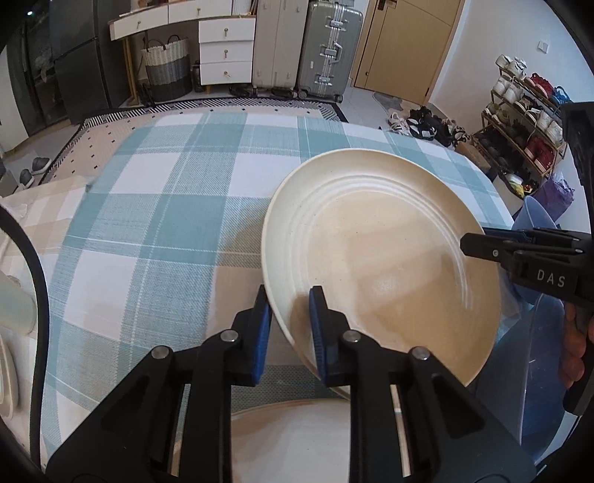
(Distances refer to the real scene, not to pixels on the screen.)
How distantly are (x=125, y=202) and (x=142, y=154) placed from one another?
0.10m

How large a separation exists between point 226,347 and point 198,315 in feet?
0.39

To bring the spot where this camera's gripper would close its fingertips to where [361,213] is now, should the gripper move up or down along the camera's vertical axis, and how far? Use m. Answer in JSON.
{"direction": "up", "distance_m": 0.053}

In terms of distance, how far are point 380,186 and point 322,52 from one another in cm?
179.9

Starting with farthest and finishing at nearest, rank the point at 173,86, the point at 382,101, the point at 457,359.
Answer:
the point at 382,101 > the point at 173,86 > the point at 457,359

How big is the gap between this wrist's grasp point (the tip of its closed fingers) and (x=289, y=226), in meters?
0.05

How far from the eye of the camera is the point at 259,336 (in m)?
0.08

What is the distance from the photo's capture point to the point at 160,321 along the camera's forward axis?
0.16m

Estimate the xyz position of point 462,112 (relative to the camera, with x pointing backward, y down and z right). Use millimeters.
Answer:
(-1749, -1393, 1960)

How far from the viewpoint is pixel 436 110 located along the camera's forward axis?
2160mm

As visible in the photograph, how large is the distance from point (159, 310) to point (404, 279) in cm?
21.4

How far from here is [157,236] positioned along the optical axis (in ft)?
0.68

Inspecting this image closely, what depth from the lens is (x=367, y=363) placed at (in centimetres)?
6.1

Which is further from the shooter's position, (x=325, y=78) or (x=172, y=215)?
(x=325, y=78)

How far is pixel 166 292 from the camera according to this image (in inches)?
6.96

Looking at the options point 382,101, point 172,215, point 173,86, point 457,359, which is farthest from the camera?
point 382,101

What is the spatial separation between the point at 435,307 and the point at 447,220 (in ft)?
0.30

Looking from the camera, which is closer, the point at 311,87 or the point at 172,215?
the point at 172,215

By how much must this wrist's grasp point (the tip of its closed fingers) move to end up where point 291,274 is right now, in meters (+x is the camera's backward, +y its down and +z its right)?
(-0.016, -0.009, 0.001)

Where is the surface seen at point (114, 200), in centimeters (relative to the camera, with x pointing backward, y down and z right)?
(-22.5, -4.3, -22.5)

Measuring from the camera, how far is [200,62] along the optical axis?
1.31m

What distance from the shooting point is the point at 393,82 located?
6.774 feet

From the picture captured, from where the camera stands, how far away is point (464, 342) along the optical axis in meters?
0.14

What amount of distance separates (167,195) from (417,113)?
2.44 meters

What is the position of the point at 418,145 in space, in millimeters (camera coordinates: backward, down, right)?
(-404, -190, 275)

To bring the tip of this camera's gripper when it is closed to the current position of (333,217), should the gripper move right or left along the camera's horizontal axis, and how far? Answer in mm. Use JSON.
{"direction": "right", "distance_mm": 35}

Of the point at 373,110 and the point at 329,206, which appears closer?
the point at 329,206
